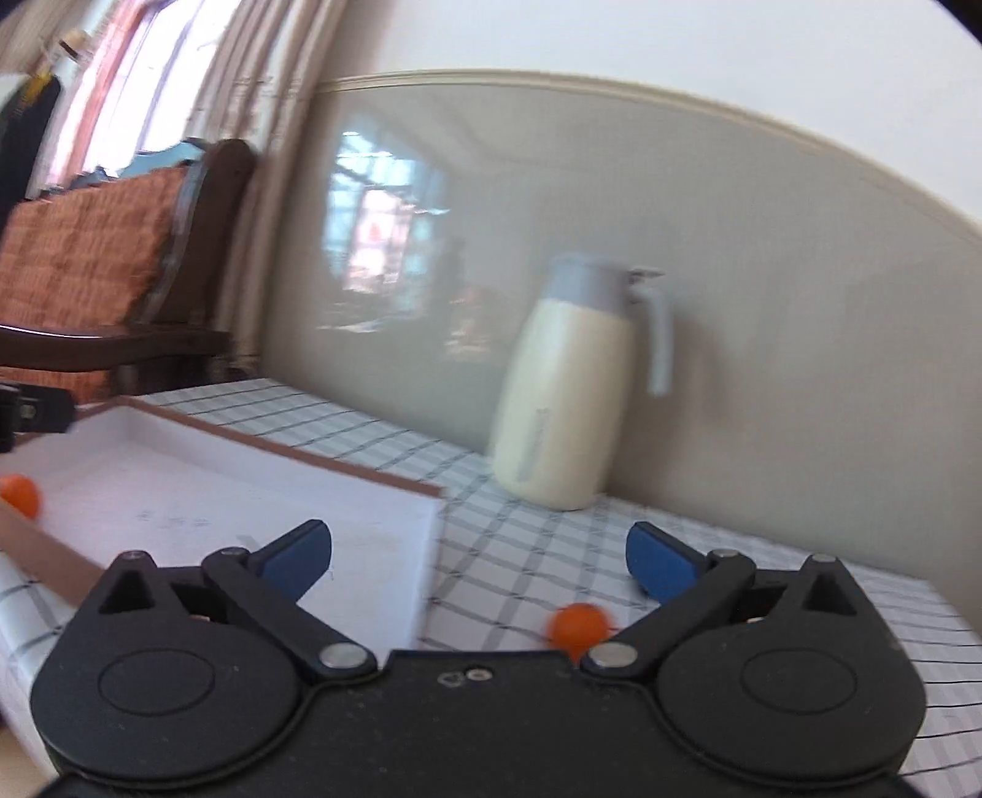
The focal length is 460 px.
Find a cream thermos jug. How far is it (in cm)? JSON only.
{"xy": [568, 383], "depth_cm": 45.4}
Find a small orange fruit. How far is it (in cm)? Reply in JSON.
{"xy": [577, 627], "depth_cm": 24.6}
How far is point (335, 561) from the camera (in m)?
0.297
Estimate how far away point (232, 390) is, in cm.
60.4
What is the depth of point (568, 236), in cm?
56.8
